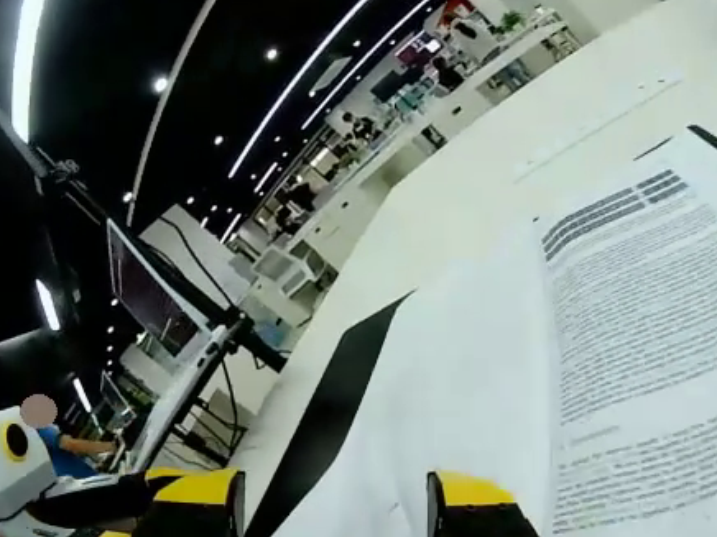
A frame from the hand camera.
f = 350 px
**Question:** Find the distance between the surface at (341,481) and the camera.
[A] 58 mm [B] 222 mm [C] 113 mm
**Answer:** [B]

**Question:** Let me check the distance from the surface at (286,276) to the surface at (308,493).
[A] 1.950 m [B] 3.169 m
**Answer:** [B]

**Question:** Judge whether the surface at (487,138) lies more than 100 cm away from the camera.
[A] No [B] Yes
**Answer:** [A]

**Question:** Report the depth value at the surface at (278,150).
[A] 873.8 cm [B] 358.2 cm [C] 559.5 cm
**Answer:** [C]

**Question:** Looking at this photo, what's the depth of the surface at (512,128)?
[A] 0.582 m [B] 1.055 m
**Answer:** [A]

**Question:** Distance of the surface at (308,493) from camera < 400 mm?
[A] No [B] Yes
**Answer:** [B]

